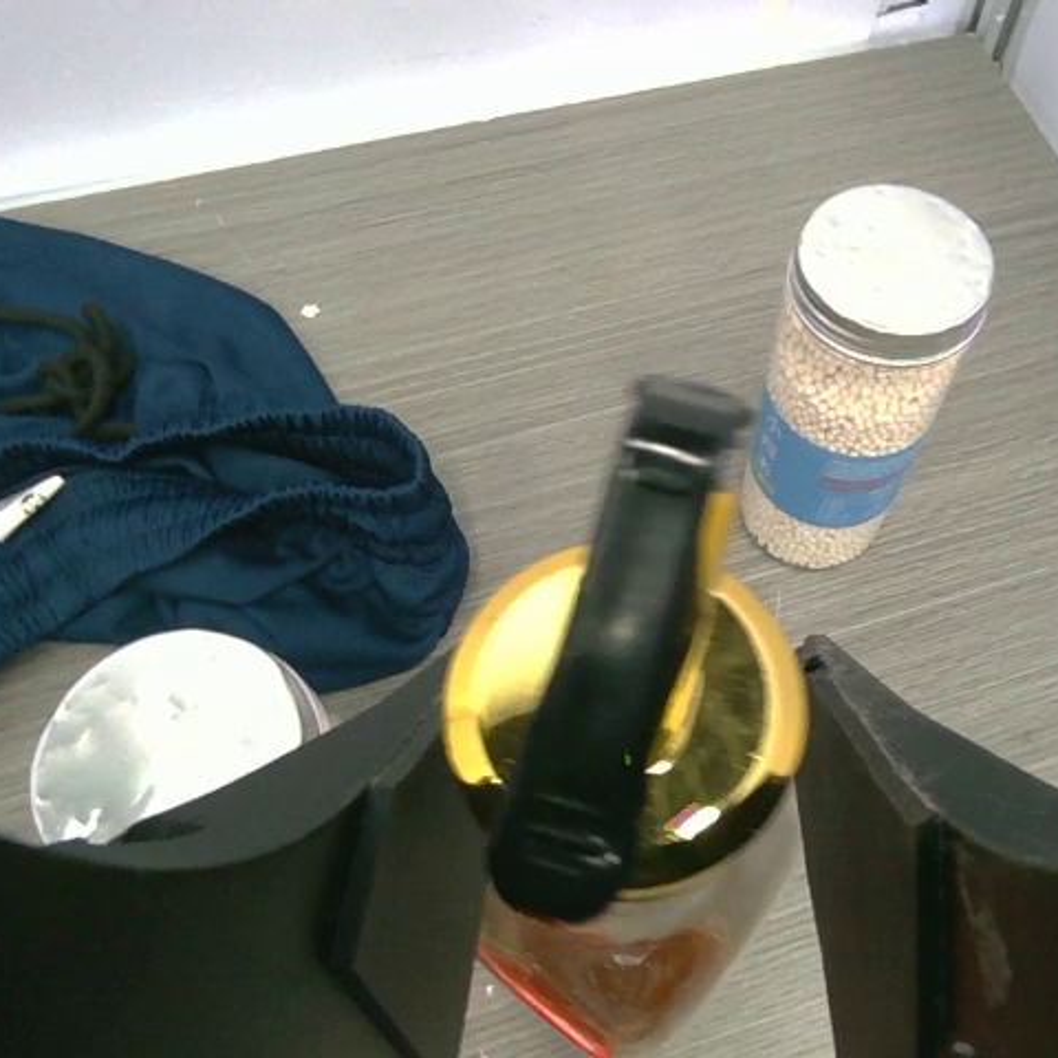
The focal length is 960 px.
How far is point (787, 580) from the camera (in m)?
0.39
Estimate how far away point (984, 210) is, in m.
0.49
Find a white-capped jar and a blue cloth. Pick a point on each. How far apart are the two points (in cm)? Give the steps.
White-capped jar: pixel (891, 263), depth ≈ 26.8 cm
Blue cloth: pixel (250, 523), depth ≈ 32.8 cm
Gap across the image ≈ 21.9 cm
Depth gap = 32.8 - 26.8 = 6.0 cm
Straight-line distance = √(gap across the image² + depth gap²) = √(21.9² + 6.0²) = 22.7 cm
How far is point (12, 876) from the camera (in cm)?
4.1
